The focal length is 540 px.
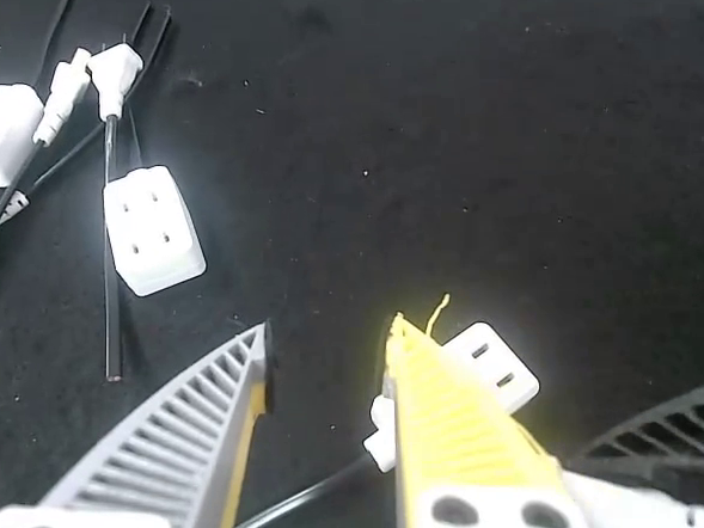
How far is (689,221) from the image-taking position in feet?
0.775

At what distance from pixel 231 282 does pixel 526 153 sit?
0.493 feet

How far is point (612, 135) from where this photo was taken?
0.265 m

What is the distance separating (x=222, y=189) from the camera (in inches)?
9.98

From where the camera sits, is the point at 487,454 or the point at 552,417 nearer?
the point at 487,454

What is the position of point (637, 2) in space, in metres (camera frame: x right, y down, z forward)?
(0.161, -0.147, 0.312)

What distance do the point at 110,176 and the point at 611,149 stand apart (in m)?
0.231

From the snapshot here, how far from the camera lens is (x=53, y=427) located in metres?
0.192

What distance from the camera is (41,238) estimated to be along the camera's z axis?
235 mm

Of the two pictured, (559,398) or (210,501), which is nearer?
(210,501)

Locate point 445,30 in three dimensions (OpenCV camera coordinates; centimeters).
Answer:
(5.3, -13.2, 31.0)

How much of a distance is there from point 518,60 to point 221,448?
27.4cm

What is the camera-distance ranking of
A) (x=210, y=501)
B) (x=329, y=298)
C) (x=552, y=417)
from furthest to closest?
(x=329, y=298)
(x=552, y=417)
(x=210, y=501)

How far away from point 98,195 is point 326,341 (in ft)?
0.426

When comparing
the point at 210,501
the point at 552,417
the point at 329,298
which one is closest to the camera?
the point at 210,501

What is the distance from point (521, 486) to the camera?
0.080 meters

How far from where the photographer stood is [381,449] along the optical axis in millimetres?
181

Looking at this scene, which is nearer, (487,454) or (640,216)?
(487,454)

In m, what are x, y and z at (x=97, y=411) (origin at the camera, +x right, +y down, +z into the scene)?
(-0.092, 0.054, 0.195)

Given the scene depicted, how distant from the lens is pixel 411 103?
28.3 centimetres

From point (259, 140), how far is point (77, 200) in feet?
0.296

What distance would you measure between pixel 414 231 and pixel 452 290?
0.033 meters

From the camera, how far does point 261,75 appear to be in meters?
0.299
